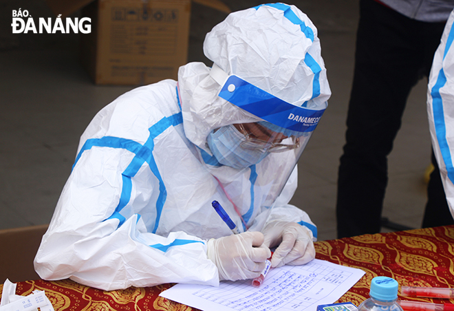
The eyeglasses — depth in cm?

160

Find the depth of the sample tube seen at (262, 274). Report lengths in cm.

151

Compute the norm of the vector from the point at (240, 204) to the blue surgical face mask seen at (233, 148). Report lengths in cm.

16

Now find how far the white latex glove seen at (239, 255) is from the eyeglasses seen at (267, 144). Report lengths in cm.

26

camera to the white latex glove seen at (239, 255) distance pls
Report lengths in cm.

148

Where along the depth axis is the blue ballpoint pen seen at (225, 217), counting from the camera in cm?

167

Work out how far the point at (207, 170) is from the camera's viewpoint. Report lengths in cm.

169

